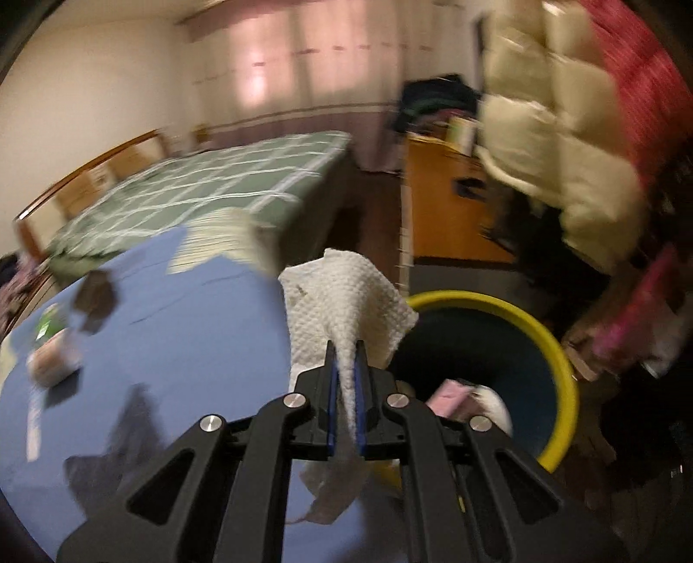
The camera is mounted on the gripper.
Comparing how far the blue cloth-covered counter at (x=182, y=325) and the crumpled white paper towel at (x=347, y=299) are from the camera, the nearer is the crumpled white paper towel.
From where the picture was taken, the point at (x=219, y=130) is about 9ft away.
Of the point at (x=445, y=130) and the point at (x=438, y=494), the more distant from the viewpoint is the point at (x=445, y=130).
The depth of the point at (x=324, y=215) is 4ft.
As the crow flies, the point at (x=324, y=215) to the crumpled white paper towel at (x=347, y=299) is 4ft.
From the viewpoint of this photo, the point at (x=323, y=125) is 8ft away.
